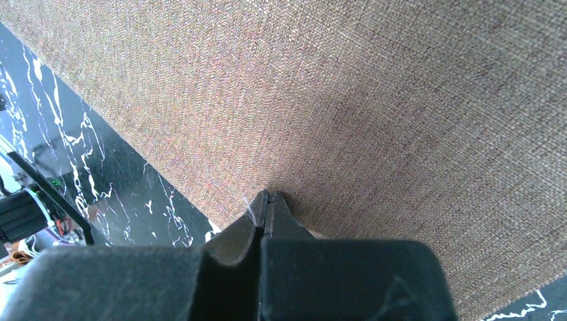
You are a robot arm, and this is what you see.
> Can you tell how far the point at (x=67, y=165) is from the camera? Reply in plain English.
It's roughly 31.8 centimeters from the lens.
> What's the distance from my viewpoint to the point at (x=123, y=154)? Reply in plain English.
Its depth is about 23.0 centimeters.
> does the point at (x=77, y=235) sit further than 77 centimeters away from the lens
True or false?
false
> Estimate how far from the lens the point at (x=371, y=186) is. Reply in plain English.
11.8 centimeters from the camera.
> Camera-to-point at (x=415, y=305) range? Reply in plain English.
It's 3.0 centimeters away.
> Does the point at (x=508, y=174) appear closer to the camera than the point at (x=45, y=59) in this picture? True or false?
true
